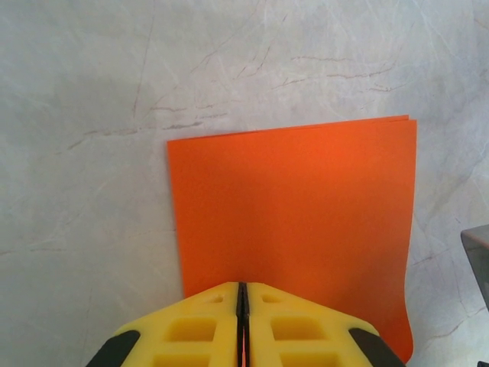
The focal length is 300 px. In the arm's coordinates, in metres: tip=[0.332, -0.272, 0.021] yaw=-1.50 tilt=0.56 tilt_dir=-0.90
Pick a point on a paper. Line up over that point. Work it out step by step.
Paper: pixel (298, 206)
Going straight down, the gripper lands at: (239, 295)
Offset right in the image ≈ 0.021 m
Offset up in the image ≈ 0.028 m
Image right, in the arm's axes = (cos(yaw), sin(yaw)) = (cos(-1.50), sin(-1.50)) = (0.071, -0.997)
Image up, in the arm's axes = (-sin(yaw), cos(yaw)) = (0.997, 0.071)
Move = offset right × image right + offset up × image up = 0.021 × (0.071, -0.997) + 0.028 × (0.997, 0.071) = (0.029, -0.019) m
Goal = tip + move = (0.332, -0.272) + (0.029, -0.019) = (0.361, -0.291) m
Length of the move = √(0.029² + (-0.019)²) = 0.035 m
Lined up to begin with (within 0.02 m)? 0.035 ≥ 0.02, so no
